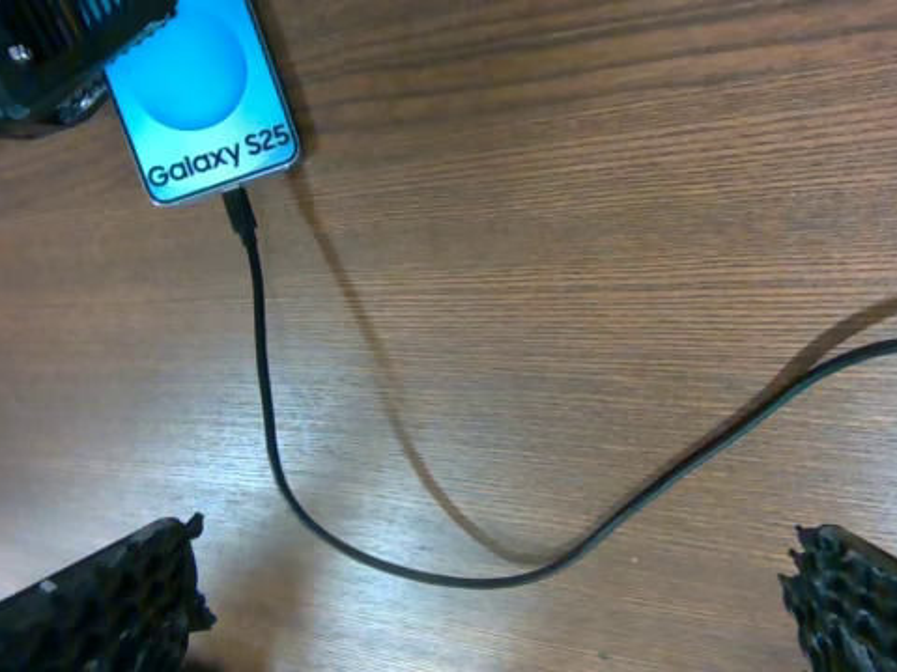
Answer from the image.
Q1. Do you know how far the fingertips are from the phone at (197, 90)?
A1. 250 mm

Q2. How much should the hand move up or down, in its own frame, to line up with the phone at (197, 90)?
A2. 59 mm up

